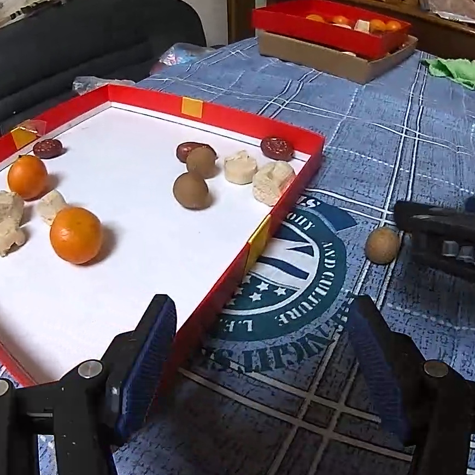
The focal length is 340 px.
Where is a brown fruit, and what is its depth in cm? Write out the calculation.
Position in the image: (383, 245)
Opposite edges: (376, 264), (389, 226)
Size in the image = √((389 − 376)² + (264 − 226)²) = 40 px
Real size ≈ 2.4 cm
Depth = focal length × real size ÷ size in the image = 340 × 2.4 ÷ 40 = 20.4 cm
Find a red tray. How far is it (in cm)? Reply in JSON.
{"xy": [305, 142], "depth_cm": 28.1}
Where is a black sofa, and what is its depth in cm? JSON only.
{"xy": [36, 69], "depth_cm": 86.1}
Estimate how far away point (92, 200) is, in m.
0.228
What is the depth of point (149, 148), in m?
0.288
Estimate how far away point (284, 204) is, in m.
0.215
